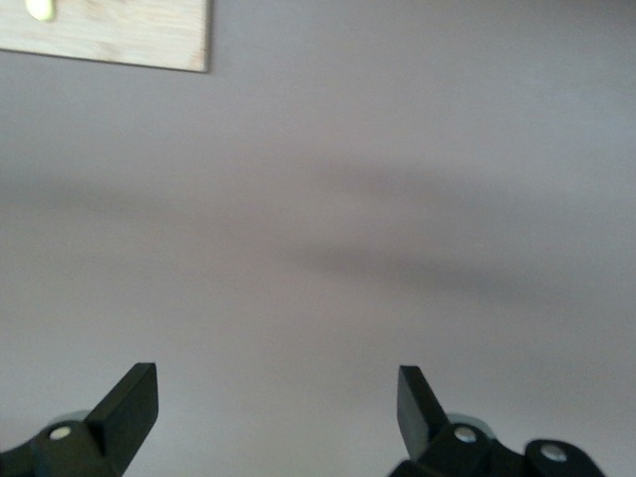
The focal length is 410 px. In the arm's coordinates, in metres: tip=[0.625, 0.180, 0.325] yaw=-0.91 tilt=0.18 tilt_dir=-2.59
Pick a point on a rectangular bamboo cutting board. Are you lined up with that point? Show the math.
Rectangular bamboo cutting board: at (105, 17)
Where the gripper would land: (302, 194)
Offset right in the image ~ -0.196 m
Offset up in the image ~ 0.190 m
Image right, in the arm's axes = (cos(yaw), sin(yaw)) = (cos(-0.91), sin(-0.91)) = (0.614, -0.790)
Image up, in the arm's axes = (-sin(yaw), cos(yaw)) = (0.790, 0.614)
Move = offset right * image right + offset up * image up = -0.196 * (0.614, -0.790) + 0.190 * (0.790, 0.614) = (0.030, 0.272) m
Goal = tip + move = (0.625, 0.180) + (0.030, 0.272) = (0.655, 0.452) m
Distance to move = sqrt(0.030**2 + 0.272**2) = 0.274 m
Lined up (within 0.02 m)? 0.274 >= 0.02, so no
